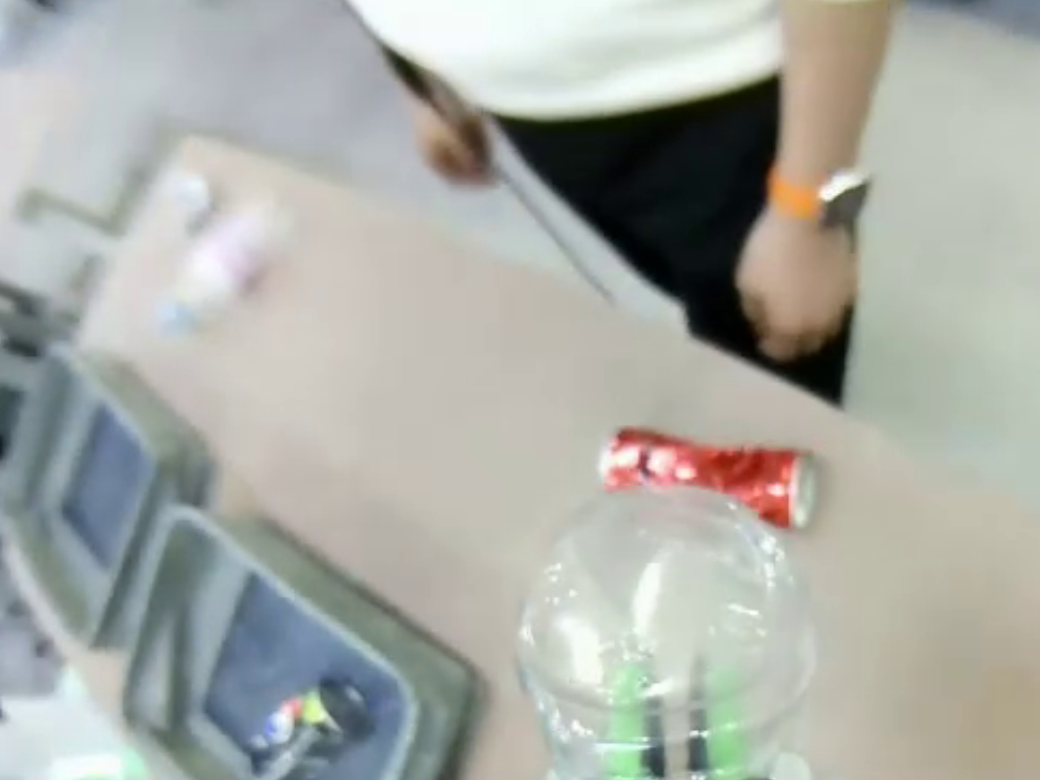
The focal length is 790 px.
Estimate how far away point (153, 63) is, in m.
2.43
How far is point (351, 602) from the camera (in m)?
0.55
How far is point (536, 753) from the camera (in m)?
0.52
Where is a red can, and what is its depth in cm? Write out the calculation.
Position in the image: (770, 478)
Edge pixels: (599, 463), (812, 492)
Size in pixels = sqrt((812 - 599)^2 + (492 - 463)^2) = 215 px
True size: about 12.9 cm
Depth = focal length * true size / size in pixels = 790 * 12.9 / 215 = 47.4 cm
